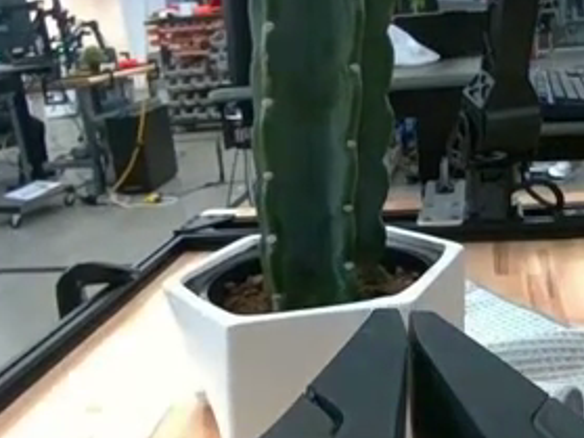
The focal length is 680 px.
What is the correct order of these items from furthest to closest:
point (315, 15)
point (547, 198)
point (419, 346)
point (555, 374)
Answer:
1. point (547, 198)
2. point (555, 374)
3. point (315, 15)
4. point (419, 346)

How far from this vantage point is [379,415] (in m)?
0.069

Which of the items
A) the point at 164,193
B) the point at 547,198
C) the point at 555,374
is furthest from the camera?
the point at 164,193

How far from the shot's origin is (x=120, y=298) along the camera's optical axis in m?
0.710

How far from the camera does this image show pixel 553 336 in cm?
50.5

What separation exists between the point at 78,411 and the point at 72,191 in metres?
4.306

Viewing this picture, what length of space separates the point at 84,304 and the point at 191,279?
1.203 feet

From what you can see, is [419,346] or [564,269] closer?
[419,346]

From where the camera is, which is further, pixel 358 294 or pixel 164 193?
pixel 164 193

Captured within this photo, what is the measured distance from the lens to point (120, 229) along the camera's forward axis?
3860 mm

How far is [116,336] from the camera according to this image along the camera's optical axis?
64.0 cm

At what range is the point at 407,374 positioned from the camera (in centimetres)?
8.3

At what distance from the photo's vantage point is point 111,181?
4.630 m

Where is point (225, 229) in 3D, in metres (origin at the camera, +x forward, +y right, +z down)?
(0.877, -0.084, 0.014)

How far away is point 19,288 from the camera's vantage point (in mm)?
3209

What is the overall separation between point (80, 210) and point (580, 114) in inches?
148.40

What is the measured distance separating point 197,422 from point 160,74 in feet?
15.964

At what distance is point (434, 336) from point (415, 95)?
0.911 m

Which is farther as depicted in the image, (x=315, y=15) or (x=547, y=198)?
(x=547, y=198)

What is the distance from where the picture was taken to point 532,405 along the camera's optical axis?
70 millimetres

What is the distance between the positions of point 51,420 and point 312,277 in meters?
0.298

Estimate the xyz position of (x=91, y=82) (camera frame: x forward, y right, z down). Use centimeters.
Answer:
(453.0, -130.2, -88.7)

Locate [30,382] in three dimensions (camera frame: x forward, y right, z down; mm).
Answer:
(573, -214, 134)
